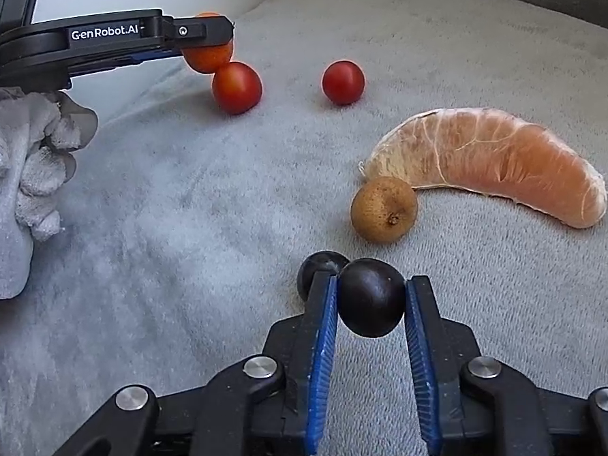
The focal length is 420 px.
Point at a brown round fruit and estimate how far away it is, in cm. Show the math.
Location: (383, 210)
Opposite edges: (373, 243), (395, 177)
Apparent span = √((395 - 373)² + (243 - 177)²) = 70 px
Actual span ≈ 2.8 cm
Depth = focal length · actual span / apparent span = 420 · 2.8 / 70 = 16.8 cm
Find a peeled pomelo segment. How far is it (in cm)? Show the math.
Location: (491, 163)
Opposite edges: (483, 193), (502, 111)
Apparent span = √((502 - 483)² + (193 - 111)²) = 84 px
Actual span ≈ 3.7 cm
Depth = focal length · actual span / apparent span = 420 · 3.7 / 84 = 18.5 cm
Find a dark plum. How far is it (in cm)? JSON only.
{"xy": [370, 296], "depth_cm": 11.6}
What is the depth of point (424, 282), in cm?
11.1
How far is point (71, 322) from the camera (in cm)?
18.1
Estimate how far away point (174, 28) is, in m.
0.201
